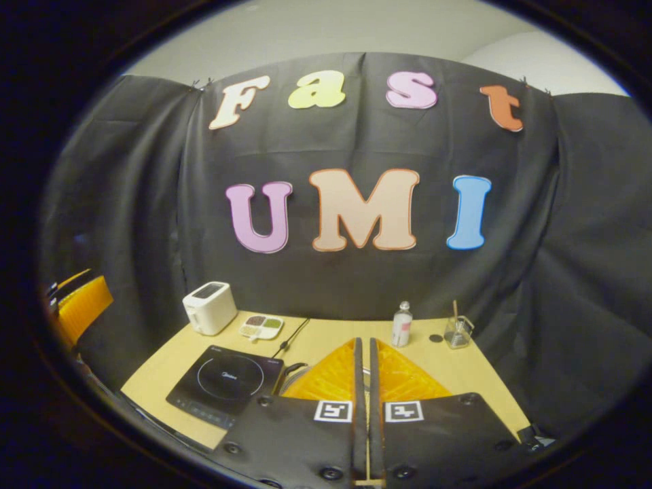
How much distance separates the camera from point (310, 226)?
76.4cm

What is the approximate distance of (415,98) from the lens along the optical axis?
0.603 m

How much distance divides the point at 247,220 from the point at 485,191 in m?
0.916

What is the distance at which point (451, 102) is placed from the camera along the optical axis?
56.8 centimetres

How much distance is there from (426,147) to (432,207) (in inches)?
9.98

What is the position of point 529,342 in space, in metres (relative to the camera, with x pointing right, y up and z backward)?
(0.940, -0.543, -0.586)

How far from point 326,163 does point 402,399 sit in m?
0.757

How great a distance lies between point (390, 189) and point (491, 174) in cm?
42.2

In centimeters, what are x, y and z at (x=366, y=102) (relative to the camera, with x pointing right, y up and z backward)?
(11.8, 59.7, -63.7)

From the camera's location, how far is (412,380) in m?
0.080

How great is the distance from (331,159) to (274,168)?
211mm

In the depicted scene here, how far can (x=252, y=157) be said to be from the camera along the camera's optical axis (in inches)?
29.22

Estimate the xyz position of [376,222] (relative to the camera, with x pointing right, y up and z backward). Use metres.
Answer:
(0.172, 0.087, -0.726)

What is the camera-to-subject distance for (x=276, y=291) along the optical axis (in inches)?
33.19

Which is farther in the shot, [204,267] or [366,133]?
[204,267]

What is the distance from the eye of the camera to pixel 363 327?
0.773 meters

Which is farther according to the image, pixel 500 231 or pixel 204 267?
pixel 204 267

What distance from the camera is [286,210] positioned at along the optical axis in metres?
0.766

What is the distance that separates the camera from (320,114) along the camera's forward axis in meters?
0.678

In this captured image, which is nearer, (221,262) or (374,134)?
(374,134)

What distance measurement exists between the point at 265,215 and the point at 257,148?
0.299 meters
